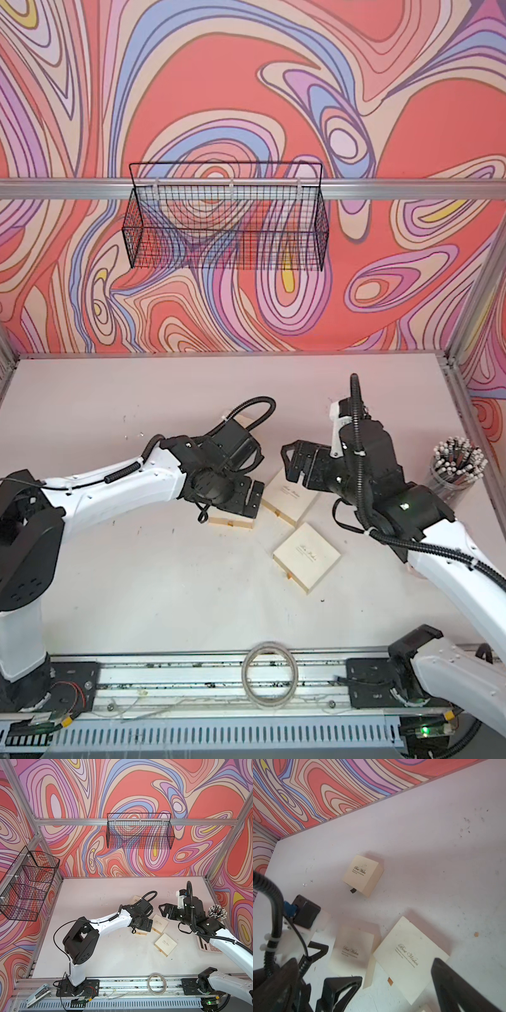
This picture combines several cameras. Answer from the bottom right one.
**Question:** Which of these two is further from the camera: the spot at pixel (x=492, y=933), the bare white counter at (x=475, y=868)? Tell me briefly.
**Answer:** Farther: the bare white counter at (x=475, y=868)

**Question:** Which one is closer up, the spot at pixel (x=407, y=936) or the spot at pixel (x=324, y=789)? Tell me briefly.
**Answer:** The spot at pixel (x=407, y=936) is nearer the lens.

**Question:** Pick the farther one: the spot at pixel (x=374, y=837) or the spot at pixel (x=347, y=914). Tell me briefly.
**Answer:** Farther: the spot at pixel (x=374, y=837)

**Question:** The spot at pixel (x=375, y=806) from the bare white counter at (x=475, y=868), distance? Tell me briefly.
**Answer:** I'd say 13.8 in.

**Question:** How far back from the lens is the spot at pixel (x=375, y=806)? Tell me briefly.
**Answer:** Close to 19.0 in.

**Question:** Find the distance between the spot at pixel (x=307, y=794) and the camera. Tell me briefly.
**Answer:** Around 20.1 in.

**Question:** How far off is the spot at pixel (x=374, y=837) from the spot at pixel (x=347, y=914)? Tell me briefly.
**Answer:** That's roughly 9.0 in.

